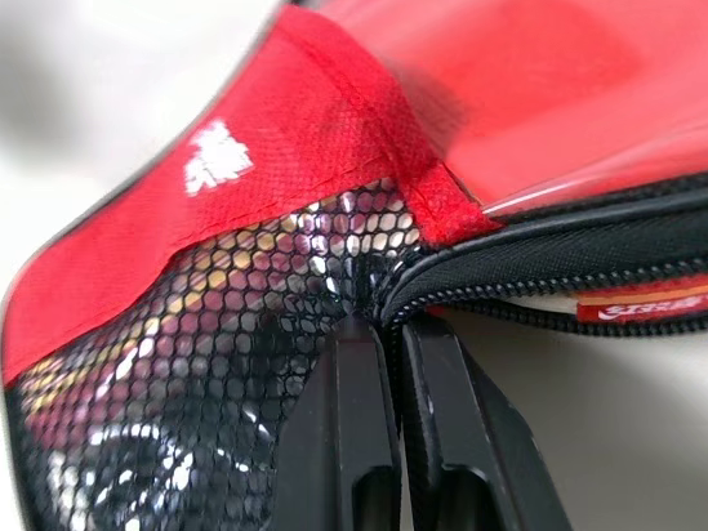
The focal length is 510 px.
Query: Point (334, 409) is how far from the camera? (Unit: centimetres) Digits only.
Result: 6.6
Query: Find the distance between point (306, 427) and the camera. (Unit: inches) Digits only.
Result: 2.5
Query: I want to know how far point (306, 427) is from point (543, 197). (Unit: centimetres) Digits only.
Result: 5.5
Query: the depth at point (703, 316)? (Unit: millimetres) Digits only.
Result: 87
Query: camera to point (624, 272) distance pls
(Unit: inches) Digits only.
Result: 2.8
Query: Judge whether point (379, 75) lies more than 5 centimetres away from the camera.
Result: yes
